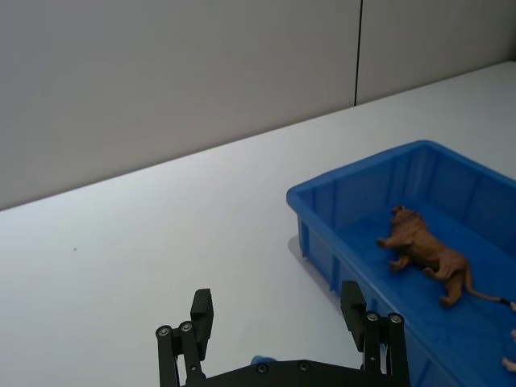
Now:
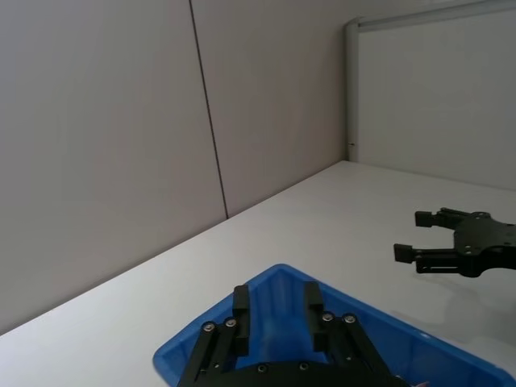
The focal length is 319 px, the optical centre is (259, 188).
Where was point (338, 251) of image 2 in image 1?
[488, 153]
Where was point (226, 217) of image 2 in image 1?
[355, 103]
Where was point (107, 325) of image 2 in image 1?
[235, 174]
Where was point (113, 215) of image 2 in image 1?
[248, 76]
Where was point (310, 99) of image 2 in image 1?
out of view
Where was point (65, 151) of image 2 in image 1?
out of view
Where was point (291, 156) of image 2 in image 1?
[445, 45]
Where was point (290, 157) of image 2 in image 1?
[444, 46]
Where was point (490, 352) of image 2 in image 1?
out of view
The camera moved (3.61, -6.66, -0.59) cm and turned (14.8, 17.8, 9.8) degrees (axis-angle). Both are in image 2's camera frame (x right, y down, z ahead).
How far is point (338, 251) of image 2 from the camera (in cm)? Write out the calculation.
In image 1: (488, 153)
Lens distortion: small
Without the rotation = (488, 153) rotated by (-14.8, -17.8, -9.8) degrees = (360, 210)
Disparity in y = 210 - 251 = -41 px
Pixels from centre = 210 - 188 = 22 px
Depth = (focal length * move down - pixels from centre * move ahead) / disparity = (319 * (-6.66) - 22 * (-0.59)) / (-41) = (-2124.54 - (-12.98)) / (-41) = -2111.56 / (-41) = 51.5 cm
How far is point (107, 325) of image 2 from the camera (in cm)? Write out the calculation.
In image 1: (235, 174)
Lens distortion: small
Without the rotation = (235, 174) rotated by (-14.8, -17.8, -9.8) degrees = (133, 274)
Disparity in y = 274 - 325 = -51 px
Pixels from centre = 274 - 188 = 86 px
Depth = (focal length * move down - pixels from centre * move ahead) / disparity = (319 * (-6.66) - 86 * (-0.59)) / (-51) = (-2124.54 - (-50.74)) / (-51) = -2073.8 / (-51) = 40.7 cm
